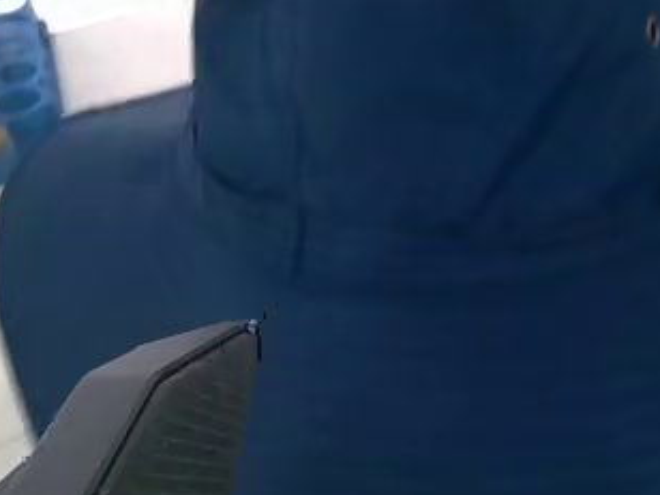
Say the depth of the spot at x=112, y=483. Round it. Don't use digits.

Seven centimetres

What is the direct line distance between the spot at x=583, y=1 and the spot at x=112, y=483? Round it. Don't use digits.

Sixteen centimetres

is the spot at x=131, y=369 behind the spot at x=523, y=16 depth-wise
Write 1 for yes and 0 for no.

0

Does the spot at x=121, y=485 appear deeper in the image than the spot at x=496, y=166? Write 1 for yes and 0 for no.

0

